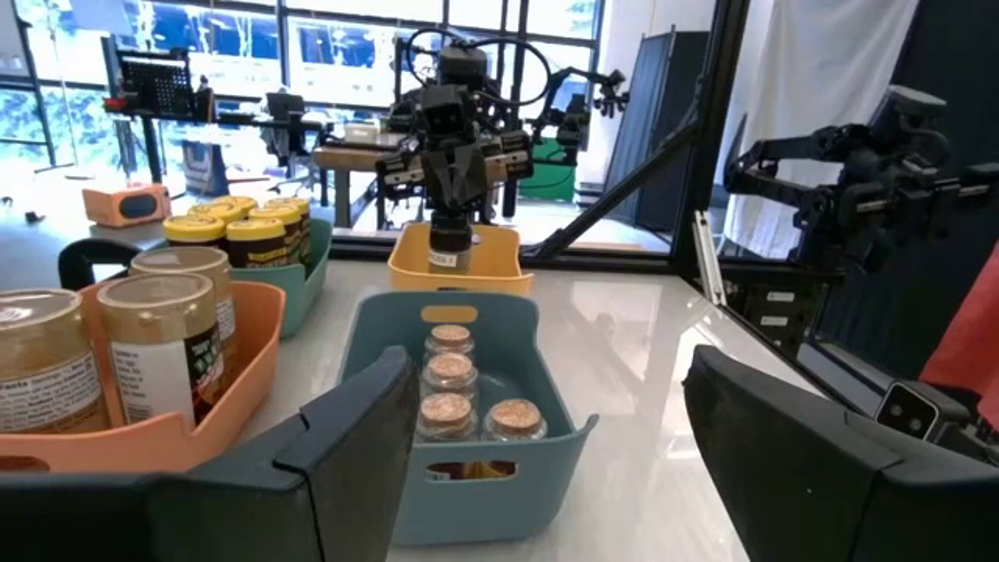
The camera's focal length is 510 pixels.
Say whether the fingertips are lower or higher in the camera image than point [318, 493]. higher
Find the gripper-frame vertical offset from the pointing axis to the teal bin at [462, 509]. down by 0.152 meters
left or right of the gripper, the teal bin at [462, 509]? left
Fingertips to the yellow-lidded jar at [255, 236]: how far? 0.423 meters
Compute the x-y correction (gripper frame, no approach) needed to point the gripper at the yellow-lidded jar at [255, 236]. left by 0.237 meters, down by 0.058 meters
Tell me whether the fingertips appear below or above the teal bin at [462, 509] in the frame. above
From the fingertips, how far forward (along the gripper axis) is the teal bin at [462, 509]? 0.118 meters
